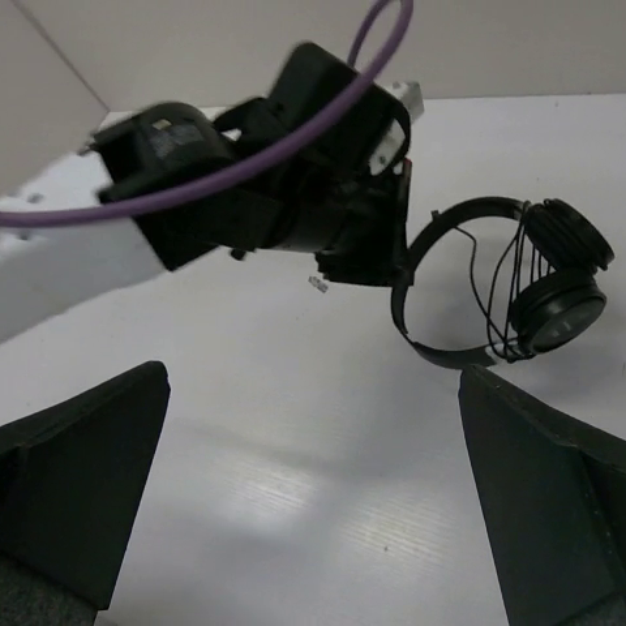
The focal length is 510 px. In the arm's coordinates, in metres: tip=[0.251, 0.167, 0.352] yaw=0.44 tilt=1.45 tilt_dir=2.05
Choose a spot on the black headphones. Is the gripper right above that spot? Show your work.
Black headphones: at (561, 303)
Spot straight below the gripper: (458, 544)
Offset right in the image ≈ 0.104 m
Offset up in the image ≈ 0.131 m
Image right, in the arm's axes = (cos(yaw), sin(yaw)) = (cos(0.44), sin(0.44)) = (0.905, 0.426)
Image up, in the arm's axes = (-sin(yaw), cos(yaw)) = (-0.426, 0.905)
Move = offset right × image right + offset up × image up = 0.104 × (0.905, 0.426) + 0.131 × (-0.426, 0.905) = (0.038, 0.163) m
Target = tip + move = (0.251, 0.167) + (0.038, 0.163) = (0.289, 0.330) m
Length of the move = √(0.038² + 0.163²) = 0.167 m
Lined up (within 0.02 m)? 0.167 ≥ 0.02, so no
